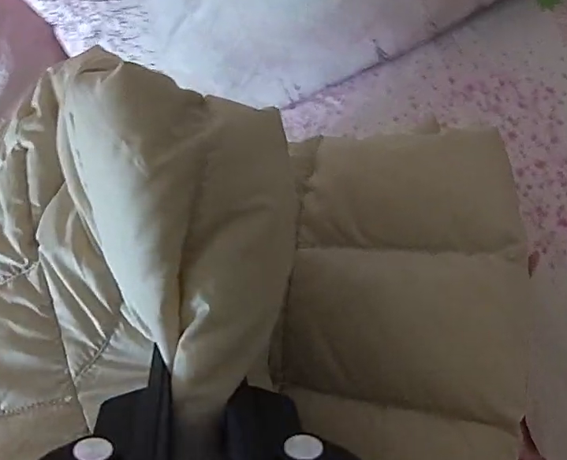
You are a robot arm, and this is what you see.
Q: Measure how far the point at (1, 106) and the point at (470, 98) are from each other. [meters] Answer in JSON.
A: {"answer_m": 0.379}
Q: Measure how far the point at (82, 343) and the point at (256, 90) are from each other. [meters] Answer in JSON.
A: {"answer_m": 0.242}
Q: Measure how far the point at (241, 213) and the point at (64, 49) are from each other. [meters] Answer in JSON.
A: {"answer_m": 0.353}
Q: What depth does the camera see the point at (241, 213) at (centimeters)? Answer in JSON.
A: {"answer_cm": 10.7}
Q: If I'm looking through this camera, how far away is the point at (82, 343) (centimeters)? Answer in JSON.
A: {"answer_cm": 12.8}
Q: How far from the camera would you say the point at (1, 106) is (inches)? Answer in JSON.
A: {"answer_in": 14.7}
